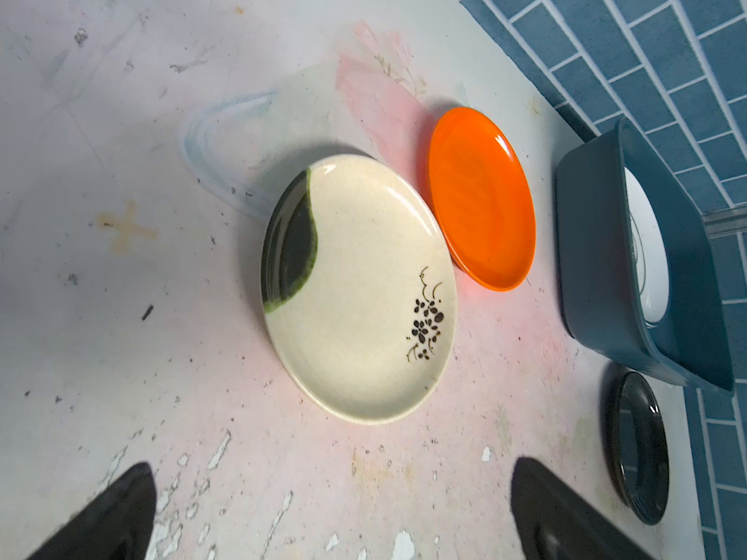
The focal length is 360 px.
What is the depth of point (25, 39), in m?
0.157
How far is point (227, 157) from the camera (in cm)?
20.0
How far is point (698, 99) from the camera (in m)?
0.464
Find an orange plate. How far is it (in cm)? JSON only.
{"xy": [477, 179], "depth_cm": 33.0}
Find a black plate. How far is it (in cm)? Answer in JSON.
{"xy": [636, 439], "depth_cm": 42.7}
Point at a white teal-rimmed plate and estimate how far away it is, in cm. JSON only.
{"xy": [358, 270], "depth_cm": 23.8}
